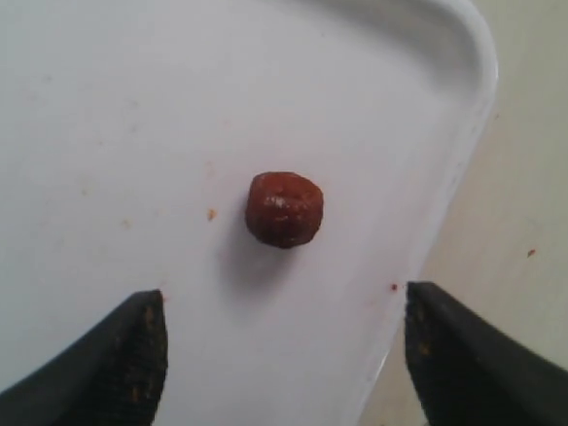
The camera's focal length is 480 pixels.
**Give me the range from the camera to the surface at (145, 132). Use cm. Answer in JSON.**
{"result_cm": 14.1}

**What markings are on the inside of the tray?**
It has small, scattered orange and reddish-brown specks.

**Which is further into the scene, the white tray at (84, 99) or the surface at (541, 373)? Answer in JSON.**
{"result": "white tray at (84, 99)"}

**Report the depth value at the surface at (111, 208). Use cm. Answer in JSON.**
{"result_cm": 14.5}

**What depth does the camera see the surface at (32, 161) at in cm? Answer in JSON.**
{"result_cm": 13.6}

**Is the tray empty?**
No, it has a small roundish object in it.

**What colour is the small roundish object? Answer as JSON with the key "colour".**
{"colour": "dark reddish-brown"}

